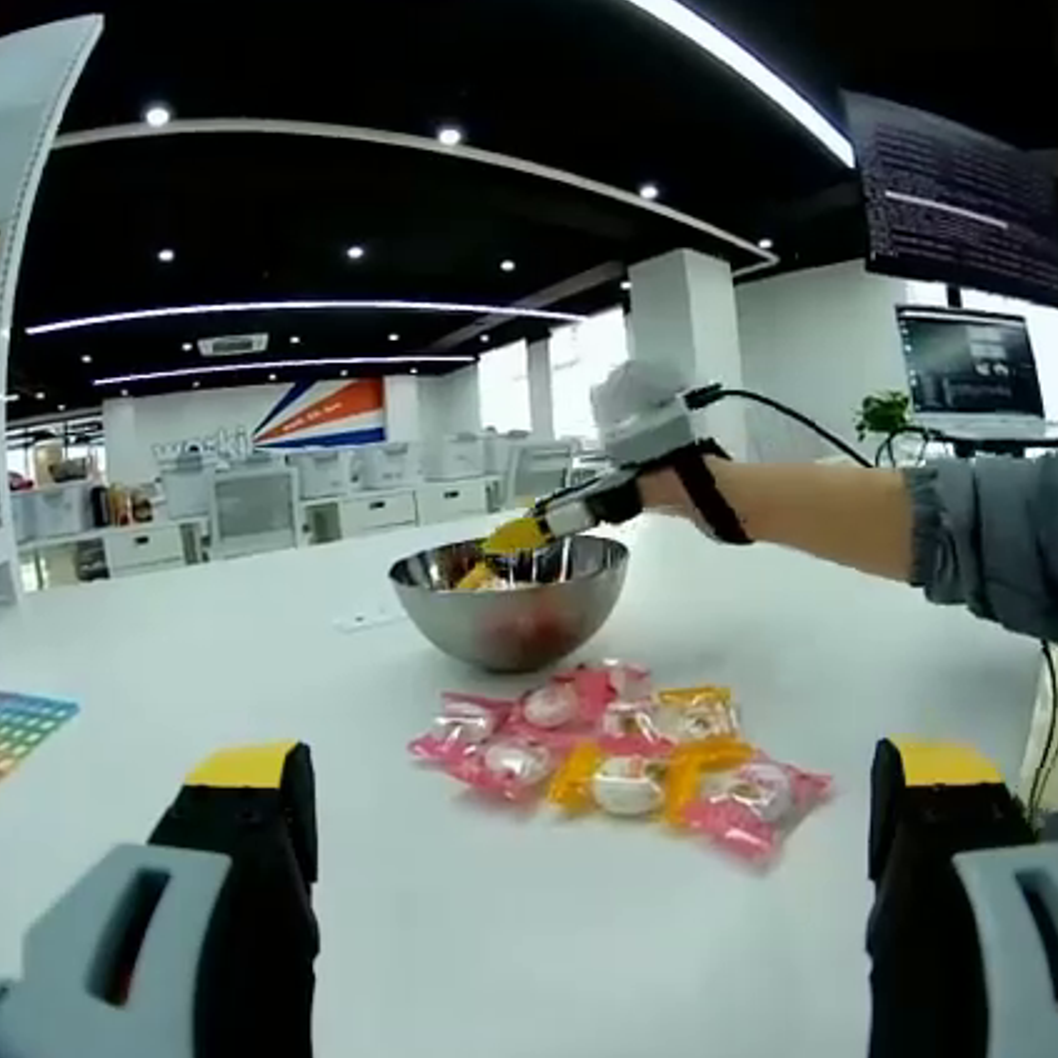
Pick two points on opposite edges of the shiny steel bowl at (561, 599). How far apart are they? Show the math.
Real span ~ 15.3 cm
Opposite edges: (405, 610), (612, 601)
Span in the image = sqrt((612 - 405)**2 + (610 - 601)**2) = 207 px
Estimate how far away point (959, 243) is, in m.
0.71
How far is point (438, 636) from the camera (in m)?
0.37
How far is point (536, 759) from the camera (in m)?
0.26
